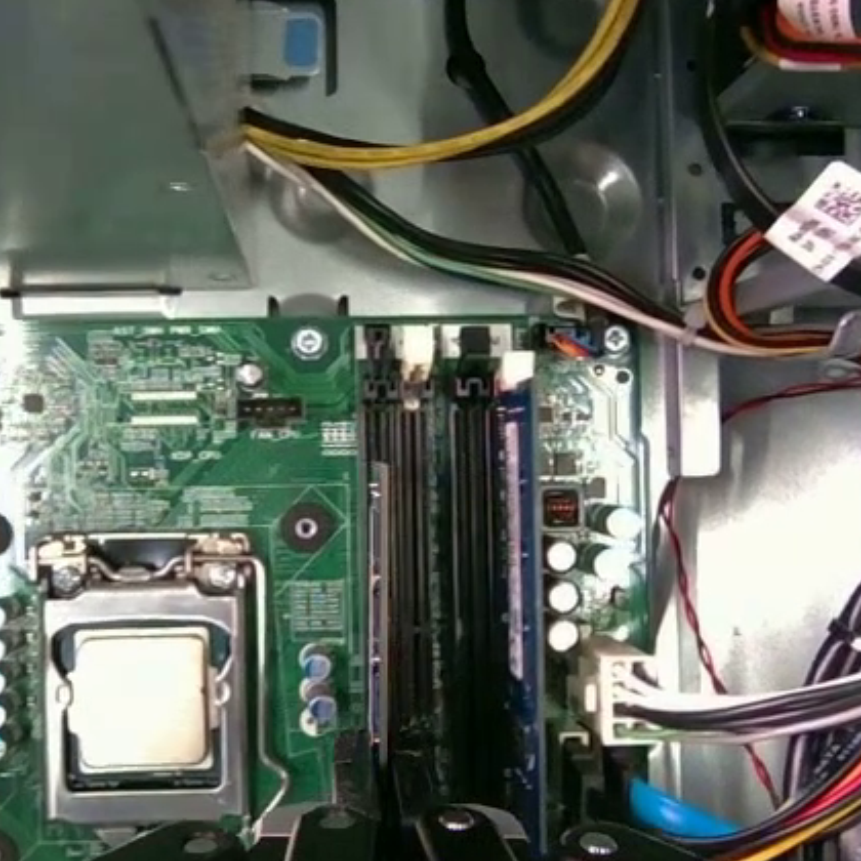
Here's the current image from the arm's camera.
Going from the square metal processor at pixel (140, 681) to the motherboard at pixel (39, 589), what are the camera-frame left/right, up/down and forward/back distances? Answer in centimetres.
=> Left 2.4 centimeters, up 2.0 centimeters, forward 0.3 centimeters.
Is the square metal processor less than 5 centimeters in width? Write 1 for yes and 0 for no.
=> 1
